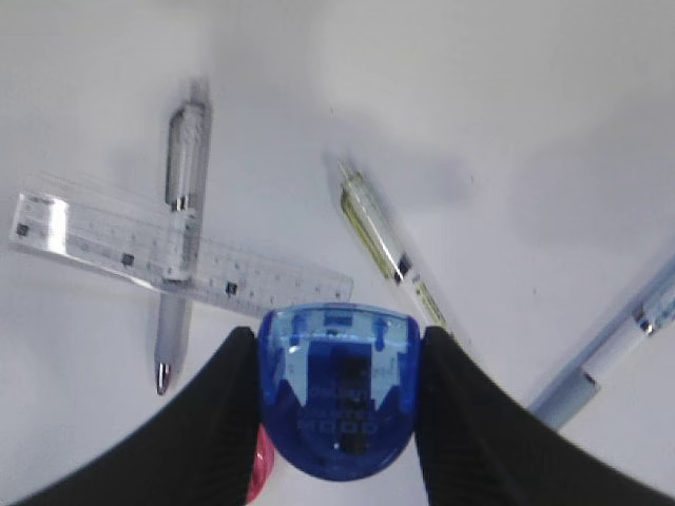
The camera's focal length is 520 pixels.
Q1. Is the blue pencil sharpener small enough across to fit a 2.6 inches opening? (Y/N)
A1. Y.

Q2. If I'm looking through this camera, how far away is the blue pencil sharpener in inches? No need to be exact. Number only.
A2. 4

